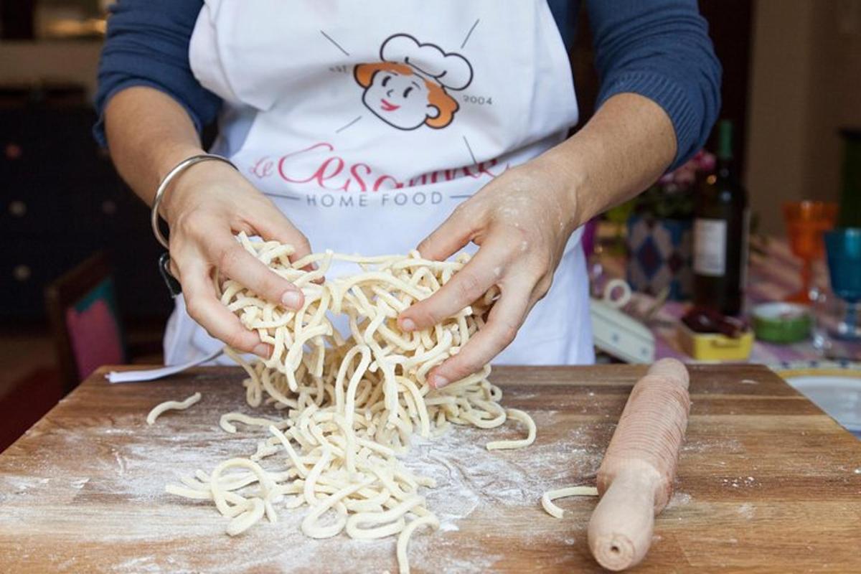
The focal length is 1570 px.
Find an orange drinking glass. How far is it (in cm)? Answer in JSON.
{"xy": [808, 237], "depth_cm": 223.1}
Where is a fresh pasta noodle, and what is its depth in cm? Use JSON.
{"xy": [171, 407], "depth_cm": 150.6}
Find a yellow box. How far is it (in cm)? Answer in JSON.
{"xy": [714, 345], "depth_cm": 192.1}
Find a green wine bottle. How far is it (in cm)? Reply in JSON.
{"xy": [720, 233], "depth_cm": 209.2}
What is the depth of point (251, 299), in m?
1.393
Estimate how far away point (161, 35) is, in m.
1.654
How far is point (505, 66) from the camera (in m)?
1.584
